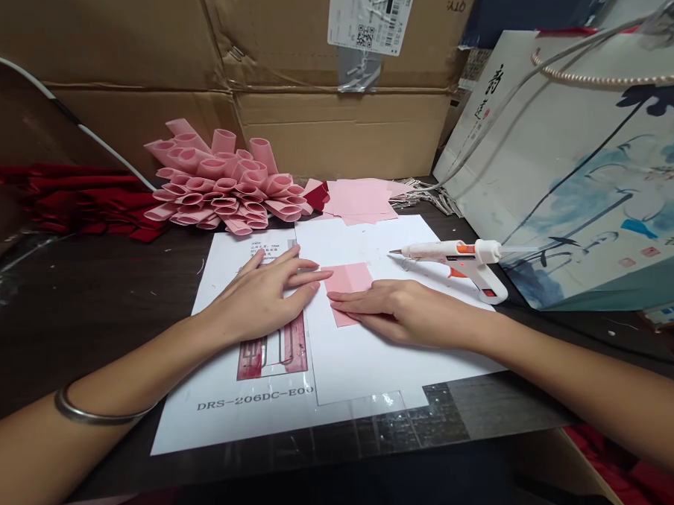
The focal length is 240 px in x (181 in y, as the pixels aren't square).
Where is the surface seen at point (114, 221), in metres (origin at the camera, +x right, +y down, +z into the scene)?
(-0.312, -0.058, 0.344)

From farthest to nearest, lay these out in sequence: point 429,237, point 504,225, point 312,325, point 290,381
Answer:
point 429,237 > point 504,225 > point 312,325 > point 290,381

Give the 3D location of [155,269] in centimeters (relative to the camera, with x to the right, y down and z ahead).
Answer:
(-22.4, 2.7, 30.0)

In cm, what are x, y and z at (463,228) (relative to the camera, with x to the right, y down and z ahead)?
(20.3, -5.2, 37.9)

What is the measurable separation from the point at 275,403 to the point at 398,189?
41.4 cm

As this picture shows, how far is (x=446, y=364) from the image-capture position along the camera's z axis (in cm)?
22.0

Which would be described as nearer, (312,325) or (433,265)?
(312,325)

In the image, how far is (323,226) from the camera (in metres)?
0.365

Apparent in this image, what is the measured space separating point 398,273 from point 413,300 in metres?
0.103

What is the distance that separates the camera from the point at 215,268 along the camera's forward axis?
30.4 centimetres

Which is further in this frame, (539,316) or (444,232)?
(444,232)

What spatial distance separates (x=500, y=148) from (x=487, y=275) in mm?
238

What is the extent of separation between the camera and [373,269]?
1.012ft

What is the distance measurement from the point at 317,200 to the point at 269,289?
0.244m

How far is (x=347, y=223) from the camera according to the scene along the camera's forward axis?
0.372 metres

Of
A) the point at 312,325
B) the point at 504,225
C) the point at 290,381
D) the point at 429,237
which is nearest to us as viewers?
the point at 290,381

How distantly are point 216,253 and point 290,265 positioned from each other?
135 millimetres

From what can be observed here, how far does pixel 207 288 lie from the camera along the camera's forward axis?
0.280m

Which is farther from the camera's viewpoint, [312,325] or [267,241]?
[267,241]

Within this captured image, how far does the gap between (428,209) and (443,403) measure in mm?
357

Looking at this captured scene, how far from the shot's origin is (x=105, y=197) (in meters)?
0.322

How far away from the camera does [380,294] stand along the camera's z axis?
226 millimetres

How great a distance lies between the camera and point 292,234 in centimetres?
35.6
